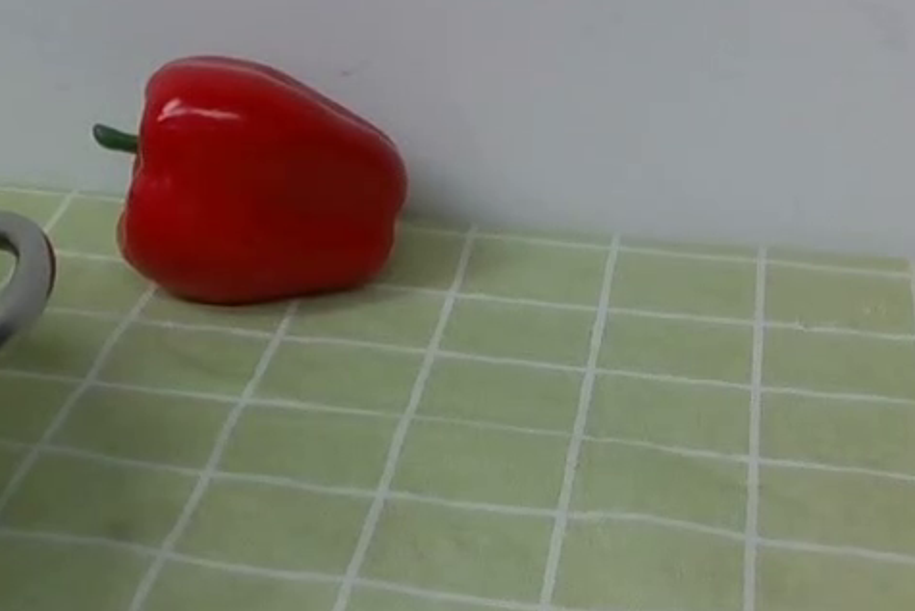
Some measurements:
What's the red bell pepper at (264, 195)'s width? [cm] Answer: 8.3 centimetres
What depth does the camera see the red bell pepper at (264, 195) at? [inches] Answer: 20.1 inches
